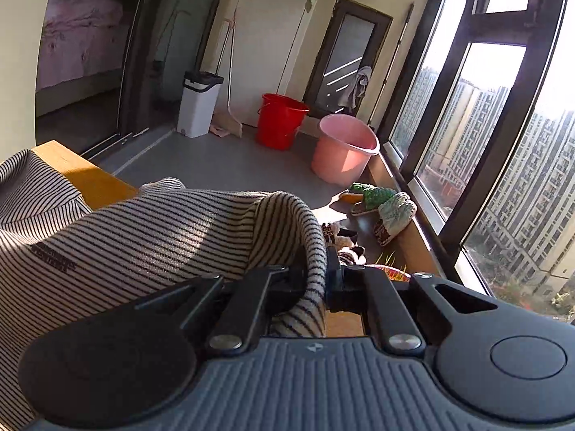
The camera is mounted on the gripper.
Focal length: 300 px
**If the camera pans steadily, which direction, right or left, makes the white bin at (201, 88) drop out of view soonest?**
right

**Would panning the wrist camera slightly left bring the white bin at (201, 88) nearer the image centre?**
yes

